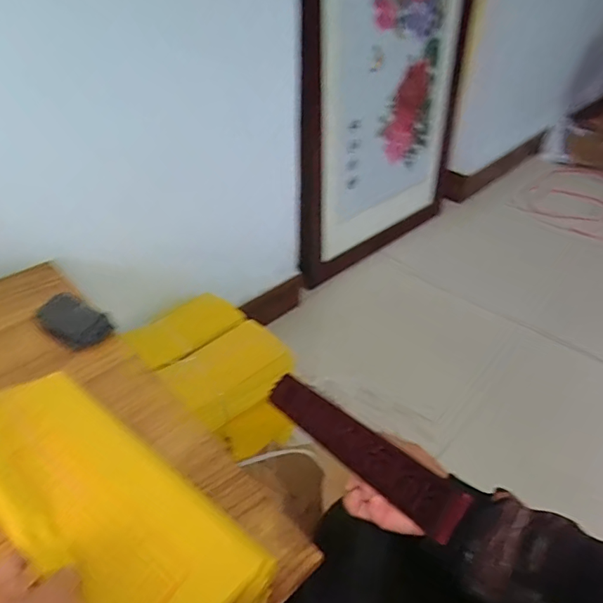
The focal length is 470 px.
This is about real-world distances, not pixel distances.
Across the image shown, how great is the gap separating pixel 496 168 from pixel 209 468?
1.841 m

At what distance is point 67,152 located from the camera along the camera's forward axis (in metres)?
1.205

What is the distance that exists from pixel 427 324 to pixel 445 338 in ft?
0.227

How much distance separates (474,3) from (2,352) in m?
1.326

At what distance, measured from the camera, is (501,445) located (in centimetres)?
134.9

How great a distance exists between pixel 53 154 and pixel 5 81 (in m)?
0.183

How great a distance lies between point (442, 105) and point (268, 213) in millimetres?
715

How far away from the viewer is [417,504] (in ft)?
1.229

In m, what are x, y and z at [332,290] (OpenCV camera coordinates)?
(0.098, -0.034, 1.492)

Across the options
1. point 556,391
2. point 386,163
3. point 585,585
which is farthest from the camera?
point 386,163

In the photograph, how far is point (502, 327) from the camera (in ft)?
4.323

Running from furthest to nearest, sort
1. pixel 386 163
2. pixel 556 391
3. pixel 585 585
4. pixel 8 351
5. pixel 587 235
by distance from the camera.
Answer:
1. pixel 587 235
2. pixel 386 163
3. pixel 556 391
4. pixel 8 351
5. pixel 585 585

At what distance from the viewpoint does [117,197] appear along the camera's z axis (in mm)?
1282

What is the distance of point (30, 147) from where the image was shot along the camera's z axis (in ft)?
3.888

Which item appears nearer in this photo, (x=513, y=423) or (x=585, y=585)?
(x=585, y=585)

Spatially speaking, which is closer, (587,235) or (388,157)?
(388,157)

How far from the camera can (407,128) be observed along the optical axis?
1441 millimetres

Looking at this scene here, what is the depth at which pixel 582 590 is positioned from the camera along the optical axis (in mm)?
350

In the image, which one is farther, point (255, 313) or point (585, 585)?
point (255, 313)

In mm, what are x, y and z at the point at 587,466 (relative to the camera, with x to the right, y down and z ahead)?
(757, 436, 1254)

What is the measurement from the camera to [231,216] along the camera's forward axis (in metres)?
1.270

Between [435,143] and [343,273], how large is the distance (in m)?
0.549

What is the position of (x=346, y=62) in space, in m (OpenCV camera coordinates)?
(0.122, -0.645, 1.277)
